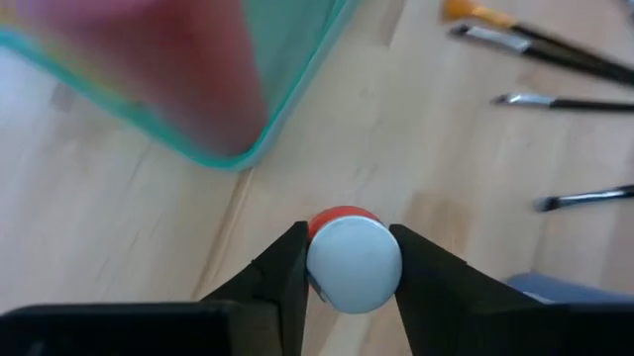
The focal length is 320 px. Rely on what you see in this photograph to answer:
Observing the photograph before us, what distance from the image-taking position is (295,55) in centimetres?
20.1

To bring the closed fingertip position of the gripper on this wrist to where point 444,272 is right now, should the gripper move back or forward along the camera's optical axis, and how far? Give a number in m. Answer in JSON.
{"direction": "back", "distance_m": 0.039}

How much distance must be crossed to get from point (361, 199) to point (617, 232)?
17.2cm

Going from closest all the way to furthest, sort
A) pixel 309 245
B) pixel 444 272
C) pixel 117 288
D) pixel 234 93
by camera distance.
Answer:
pixel 444 272 < pixel 309 245 < pixel 234 93 < pixel 117 288

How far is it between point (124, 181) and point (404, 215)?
16.7 centimetres

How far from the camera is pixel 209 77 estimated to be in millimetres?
94

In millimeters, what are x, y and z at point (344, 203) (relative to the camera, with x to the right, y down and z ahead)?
(15, 13, 194)

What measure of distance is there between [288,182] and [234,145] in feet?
0.132

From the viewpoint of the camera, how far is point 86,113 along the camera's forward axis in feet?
0.610

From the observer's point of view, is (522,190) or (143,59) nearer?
(143,59)

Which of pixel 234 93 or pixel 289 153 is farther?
pixel 289 153

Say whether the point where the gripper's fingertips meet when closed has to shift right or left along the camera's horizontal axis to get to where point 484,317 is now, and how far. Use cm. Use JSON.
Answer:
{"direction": "right", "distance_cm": 1.7}

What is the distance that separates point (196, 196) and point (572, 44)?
0.269 meters

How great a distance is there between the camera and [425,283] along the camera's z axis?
0.074 metres

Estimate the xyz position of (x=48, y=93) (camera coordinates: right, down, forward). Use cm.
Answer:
(-15.9, -5.1, 18.5)

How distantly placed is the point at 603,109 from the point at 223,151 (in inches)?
9.88

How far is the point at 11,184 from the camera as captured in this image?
17.8 cm

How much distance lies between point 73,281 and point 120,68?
158mm

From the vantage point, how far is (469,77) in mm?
210

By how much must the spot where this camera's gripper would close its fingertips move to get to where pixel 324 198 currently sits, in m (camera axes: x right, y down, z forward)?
(-0.007, -0.009, 0.084)

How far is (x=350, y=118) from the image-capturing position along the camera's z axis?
0.200 metres

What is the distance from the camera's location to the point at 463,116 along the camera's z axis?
20.7 centimetres

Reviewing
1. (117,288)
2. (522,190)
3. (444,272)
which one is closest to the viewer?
(444,272)

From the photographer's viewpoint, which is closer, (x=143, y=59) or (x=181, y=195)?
(x=143, y=59)

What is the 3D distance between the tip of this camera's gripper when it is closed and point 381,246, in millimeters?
21

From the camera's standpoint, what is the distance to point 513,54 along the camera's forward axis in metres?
0.214

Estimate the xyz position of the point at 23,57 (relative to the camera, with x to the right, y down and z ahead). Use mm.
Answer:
(-173, -72, 186)
